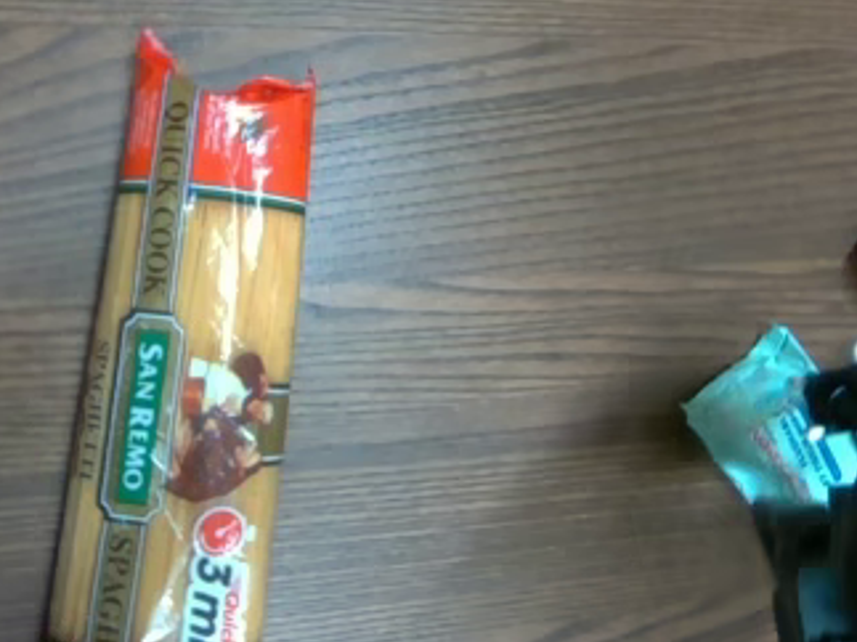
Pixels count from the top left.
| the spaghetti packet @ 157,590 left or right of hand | left |
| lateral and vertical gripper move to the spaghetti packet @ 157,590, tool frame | left 8.3 centimeters; down 20.4 centimeters |
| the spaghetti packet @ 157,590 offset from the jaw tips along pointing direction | 15.5 centimeters |
